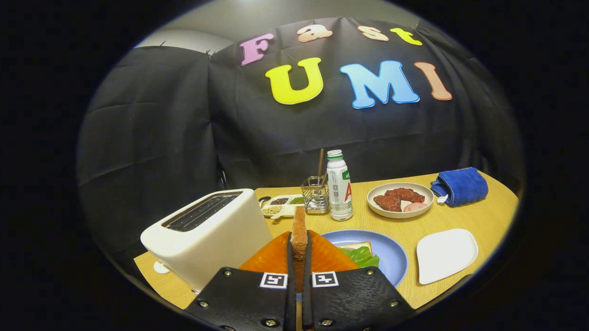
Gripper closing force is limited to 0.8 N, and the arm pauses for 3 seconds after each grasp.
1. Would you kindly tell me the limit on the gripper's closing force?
The gripper's closing force is limited to 0.8 N.
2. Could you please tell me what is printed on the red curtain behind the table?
The curtain is actually black, with colourful letters on it.
3. Which is at less depth: point (x=190, y=122) or the spot at (x=335, y=156)? Tell me briefly.
Going with the spot at (x=335, y=156).
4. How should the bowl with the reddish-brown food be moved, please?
Please hold it by the rim and keep it level so that the food doesn't spill out.
5. Is point (x=283, y=190) farther from the camera than the white toaster at (x=209, y=231), or is it the other way around? Tell me briefly.
Point (x=283, y=190), I'd say.
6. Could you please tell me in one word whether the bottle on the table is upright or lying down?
Upright
